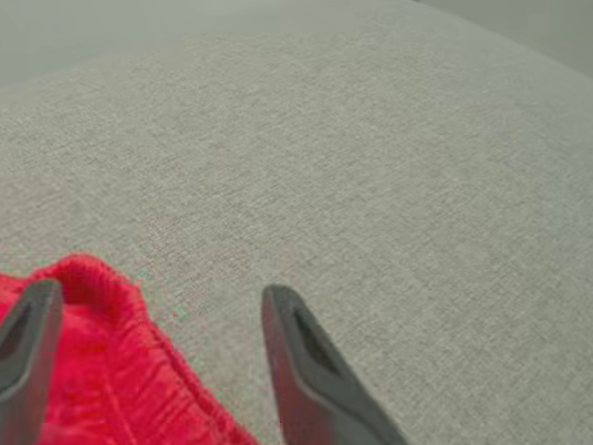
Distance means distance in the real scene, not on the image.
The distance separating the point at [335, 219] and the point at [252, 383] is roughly 89 mm.
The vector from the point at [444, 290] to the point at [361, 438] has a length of 157 mm.
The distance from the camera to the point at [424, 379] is 193 mm.
